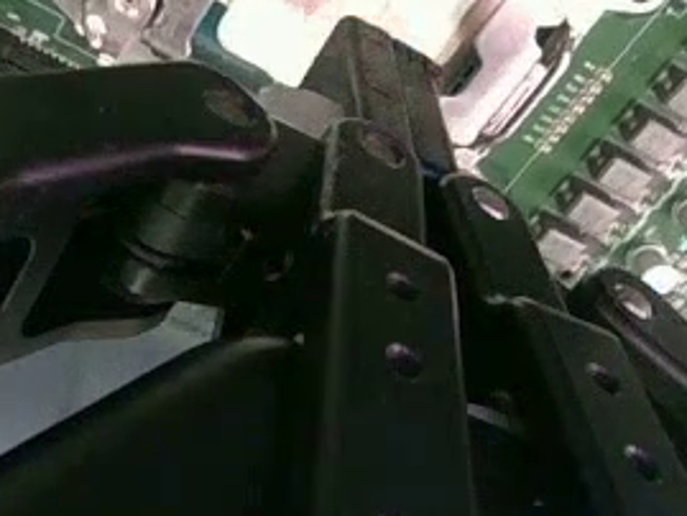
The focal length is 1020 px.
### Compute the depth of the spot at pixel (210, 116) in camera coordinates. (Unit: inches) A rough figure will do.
4

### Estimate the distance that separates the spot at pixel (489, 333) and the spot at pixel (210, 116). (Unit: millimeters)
38

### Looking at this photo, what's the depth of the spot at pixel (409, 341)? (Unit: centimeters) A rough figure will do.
9

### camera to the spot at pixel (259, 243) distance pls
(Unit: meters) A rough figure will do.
0.12

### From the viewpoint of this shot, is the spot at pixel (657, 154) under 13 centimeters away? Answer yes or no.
No.

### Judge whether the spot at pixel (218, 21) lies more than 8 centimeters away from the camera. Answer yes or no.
Yes.

